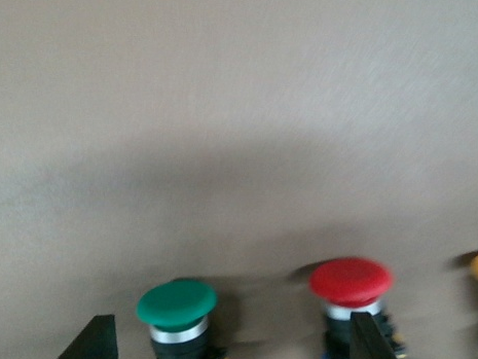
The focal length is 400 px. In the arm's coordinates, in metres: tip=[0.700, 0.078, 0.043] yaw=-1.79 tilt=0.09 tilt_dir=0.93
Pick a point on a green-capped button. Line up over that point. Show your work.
Green-capped button: at (176, 304)
Spot straight below the gripper: (245, 281)
Offset right in the picture ≈ -0.031 m
Offset up in the picture ≈ -0.004 m
Picture right, in the arm's axes = (cos(yaw), sin(yaw)) = (cos(-1.79), sin(-1.79)) = (-0.217, -0.976)
Picture up, in the arm's axes = (-sin(yaw), cos(yaw)) = (0.976, -0.217)
Move = offset right · picture right + offset up · picture up = -0.031 · (-0.217, -0.976) + (-0.004) · (0.976, -0.217) = (0.003, 0.031) m
New position = tip + move = (0.700, 0.078) + (0.003, 0.031) = (0.703, 0.109) m
Distance to move = √(0.003² + 0.031²) = 0.031 m
Already lined up (within 0.02 m)? 0.031 ≥ 0.02, so no
